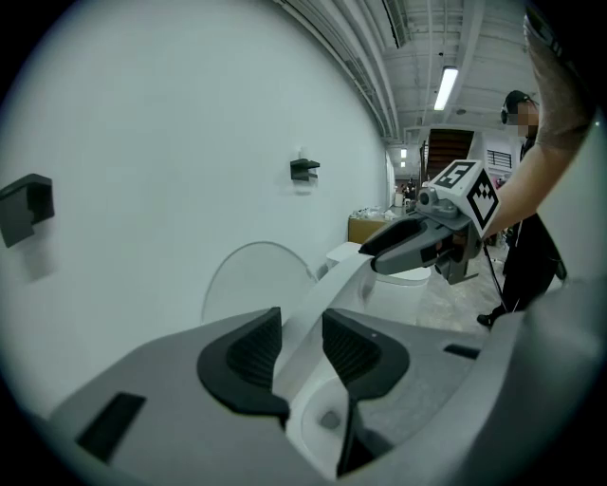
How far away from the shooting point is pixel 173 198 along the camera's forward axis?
35.0cm

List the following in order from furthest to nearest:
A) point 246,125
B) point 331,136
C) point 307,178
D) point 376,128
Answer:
point 376,128 → point 331,136 → point 307,178 → point 246,125

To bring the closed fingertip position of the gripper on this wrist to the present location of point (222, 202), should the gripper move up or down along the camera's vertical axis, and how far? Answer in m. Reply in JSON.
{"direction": "up", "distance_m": 0.196}

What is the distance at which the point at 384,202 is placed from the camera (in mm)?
4051

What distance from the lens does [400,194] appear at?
5825mm

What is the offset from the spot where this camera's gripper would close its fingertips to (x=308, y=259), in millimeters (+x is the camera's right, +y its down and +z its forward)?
(35, 84, 903)

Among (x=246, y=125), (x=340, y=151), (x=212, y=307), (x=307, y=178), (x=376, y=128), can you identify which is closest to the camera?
(x=212, y=307)

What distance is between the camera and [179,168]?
0.346 metres

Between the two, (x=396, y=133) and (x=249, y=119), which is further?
(x=396, y=133)

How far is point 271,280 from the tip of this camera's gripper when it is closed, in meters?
0.221

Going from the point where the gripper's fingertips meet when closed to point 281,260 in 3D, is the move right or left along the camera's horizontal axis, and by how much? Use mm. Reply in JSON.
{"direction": "left", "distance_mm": 59}

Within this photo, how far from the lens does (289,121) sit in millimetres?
673

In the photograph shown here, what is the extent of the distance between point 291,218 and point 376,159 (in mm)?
2935

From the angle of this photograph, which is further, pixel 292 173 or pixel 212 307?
pixel 292 173

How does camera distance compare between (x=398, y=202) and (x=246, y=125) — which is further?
(x=398, y=202)

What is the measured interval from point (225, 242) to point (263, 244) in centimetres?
30.5

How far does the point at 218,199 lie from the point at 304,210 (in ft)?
1.754

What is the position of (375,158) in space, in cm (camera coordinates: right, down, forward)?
(149.4, -170.2, 253.0)

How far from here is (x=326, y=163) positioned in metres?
1.038

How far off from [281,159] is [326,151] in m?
0.542

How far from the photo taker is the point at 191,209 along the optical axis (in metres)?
0.403

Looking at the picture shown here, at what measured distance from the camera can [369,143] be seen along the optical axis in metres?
2.122

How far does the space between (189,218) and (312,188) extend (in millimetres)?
746

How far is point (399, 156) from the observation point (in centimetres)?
462.2

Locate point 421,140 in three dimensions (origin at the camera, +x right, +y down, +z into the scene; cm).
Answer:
(387.3, -324.6, 328.1)

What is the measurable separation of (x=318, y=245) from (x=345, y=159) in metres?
0.959

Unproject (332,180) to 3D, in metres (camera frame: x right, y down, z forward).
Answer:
(0.252, -0.505, 1.144)
